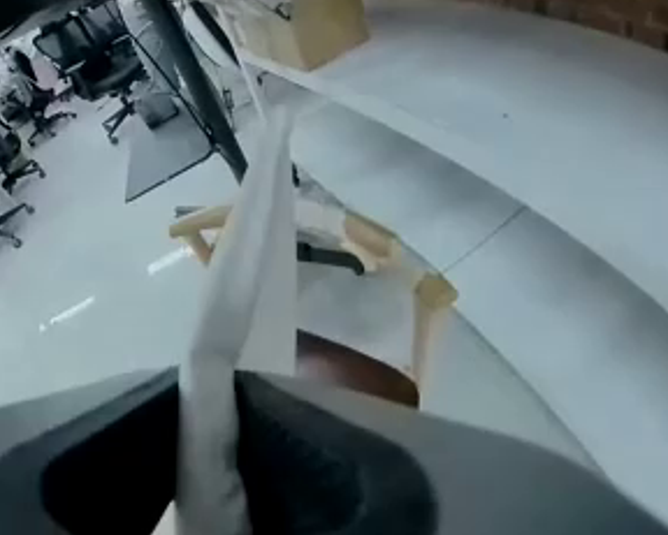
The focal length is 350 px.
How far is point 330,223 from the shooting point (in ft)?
1.35

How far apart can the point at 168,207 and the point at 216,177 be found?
30.1 centimetres

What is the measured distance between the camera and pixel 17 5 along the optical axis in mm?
161

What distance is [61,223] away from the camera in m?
1.75

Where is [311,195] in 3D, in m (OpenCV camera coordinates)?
(-0.085, -0.297, 1.453)

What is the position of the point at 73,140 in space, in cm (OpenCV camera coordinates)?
(-243.0, -118.1, 253.9)

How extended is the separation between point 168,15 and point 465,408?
3.721 ft

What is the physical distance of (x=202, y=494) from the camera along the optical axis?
3.73 inches

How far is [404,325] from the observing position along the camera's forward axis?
104.6cm

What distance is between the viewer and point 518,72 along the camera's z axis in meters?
0.65

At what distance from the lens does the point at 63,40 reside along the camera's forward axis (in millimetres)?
1768

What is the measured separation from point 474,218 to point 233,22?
1013 millimetres

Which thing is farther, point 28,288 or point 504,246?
point 28,288

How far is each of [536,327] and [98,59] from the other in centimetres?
295.0

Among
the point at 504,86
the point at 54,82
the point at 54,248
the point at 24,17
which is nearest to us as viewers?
the point at 24,17

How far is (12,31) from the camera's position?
0.17 meters

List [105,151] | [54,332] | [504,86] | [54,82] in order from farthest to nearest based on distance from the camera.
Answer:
[54,82]
[105,151]
[54,332]
[504,86]

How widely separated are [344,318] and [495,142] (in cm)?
68.4

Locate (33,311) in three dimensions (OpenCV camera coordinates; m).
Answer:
(-1.466, 0.289, 1.348)

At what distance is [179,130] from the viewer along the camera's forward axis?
30.62 inches

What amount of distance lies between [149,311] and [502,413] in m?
1.22

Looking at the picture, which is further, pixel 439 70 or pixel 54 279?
pixel 54 279

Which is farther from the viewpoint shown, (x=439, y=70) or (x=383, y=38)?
(x=383, y=38)
